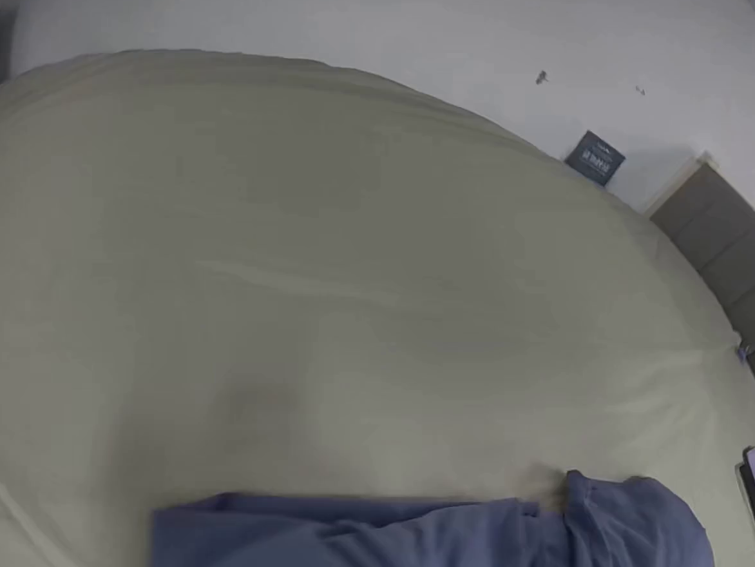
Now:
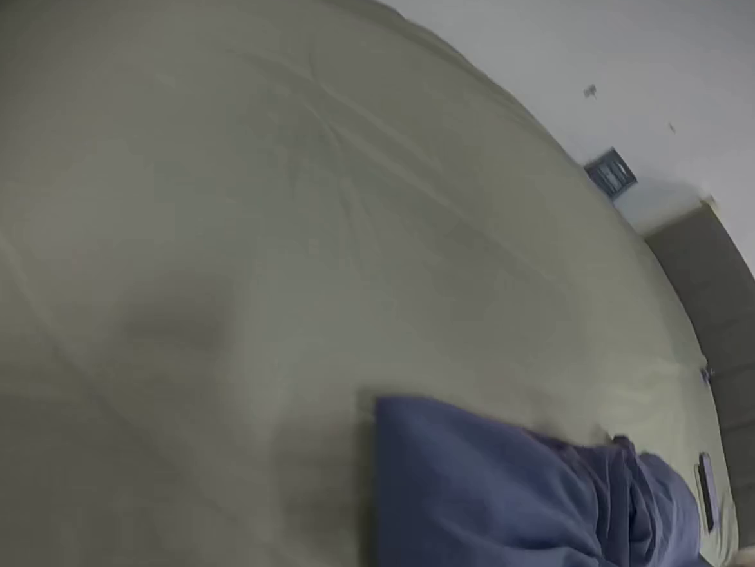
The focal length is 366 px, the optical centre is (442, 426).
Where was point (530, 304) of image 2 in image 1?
[434, 349]
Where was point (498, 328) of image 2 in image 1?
[380, 390]
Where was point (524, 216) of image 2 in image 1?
[442, 248]
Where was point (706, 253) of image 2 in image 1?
[718, 218]
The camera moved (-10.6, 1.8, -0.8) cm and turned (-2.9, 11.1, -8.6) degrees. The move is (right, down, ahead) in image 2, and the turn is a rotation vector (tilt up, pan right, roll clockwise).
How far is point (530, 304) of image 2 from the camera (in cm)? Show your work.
Same point in image 1: (434, 349)
Lens distortion: small
Corrected for the turn = (434, 349) rotated by (2.9, -11.1, 8.6) degrees = (375, 322)
Shift in x = 375 − 530 = -155 px
Pixels from centre = 375 − 442 = -67 px
Depth = (focal length × move right − pixels from centre × move ahead) ÷ shift = (366 × (-10.6) − (-67) × (-0.8)) ÷ (-155) = (-3879.6 − 53.6) ÷ (-155) = -3933.2 ÷ (-155) = 25.4 cm
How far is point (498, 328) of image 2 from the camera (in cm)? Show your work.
Same point in image 1: (380, 390)
Lens distortion: small
Corrected for the turn = (380, 390) rotated by (2.9, -11.1, 8.6) degrees = (311, 354)
Shift in x = 311 − 498 = -187 px
Pixels from centre = 311 − 442 = -131 px
Depth = (focal length × move right − pixels from centre × move ahead) ÷ shift = (366 × (-10.6) − (-131) × (-0.8)) ÷ (-187) = (-3879.6 − 104.8) ÷ (-187) = -3984.4 ÷ (-187) = 21.3 cm
